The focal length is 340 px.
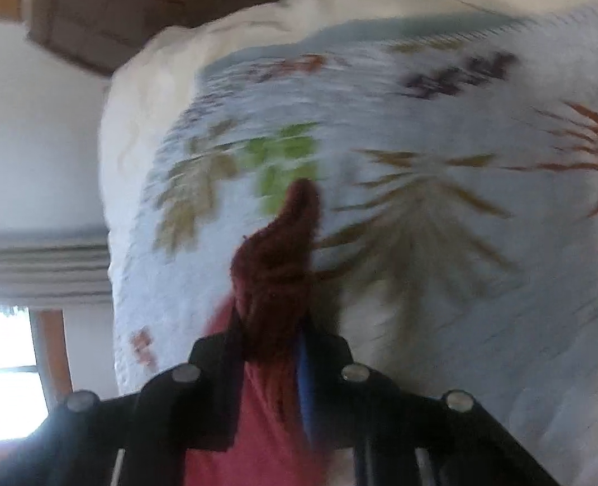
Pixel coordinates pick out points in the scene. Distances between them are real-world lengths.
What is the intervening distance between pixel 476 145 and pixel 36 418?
273.1 centimetres

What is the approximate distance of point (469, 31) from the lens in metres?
0.194

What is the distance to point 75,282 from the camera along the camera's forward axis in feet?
4.943

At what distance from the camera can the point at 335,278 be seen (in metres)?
0.142

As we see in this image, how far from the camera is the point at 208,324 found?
0.201m

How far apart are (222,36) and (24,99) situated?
1.480 meters

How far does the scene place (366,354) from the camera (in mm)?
124

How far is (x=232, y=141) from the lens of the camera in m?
0.240

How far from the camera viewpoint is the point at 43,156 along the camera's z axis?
1339 mm

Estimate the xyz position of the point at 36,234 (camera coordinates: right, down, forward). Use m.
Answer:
(-1.349, -0.030, 1.390)

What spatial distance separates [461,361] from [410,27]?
0.837 feet

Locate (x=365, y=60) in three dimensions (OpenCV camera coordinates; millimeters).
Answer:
(55, -145, 242)

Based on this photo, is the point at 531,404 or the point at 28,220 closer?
the point at 531,404

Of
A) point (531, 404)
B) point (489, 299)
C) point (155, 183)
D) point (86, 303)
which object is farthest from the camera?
point (86, 303)

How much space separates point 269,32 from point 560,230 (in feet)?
1.441

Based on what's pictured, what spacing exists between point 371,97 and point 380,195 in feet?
0.290

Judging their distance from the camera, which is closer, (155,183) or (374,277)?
(374,277)

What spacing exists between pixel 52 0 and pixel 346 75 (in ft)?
2.830

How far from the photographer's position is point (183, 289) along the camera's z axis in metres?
0.229

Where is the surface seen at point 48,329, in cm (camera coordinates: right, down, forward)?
(-141.8, 51.8, 153.0)

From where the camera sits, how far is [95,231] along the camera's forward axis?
1626mm

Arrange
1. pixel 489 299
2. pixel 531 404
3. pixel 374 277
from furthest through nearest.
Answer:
pixel 374 277 → pixel 489 299 → pixel 531 404

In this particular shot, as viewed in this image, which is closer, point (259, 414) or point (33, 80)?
point (259, 414)
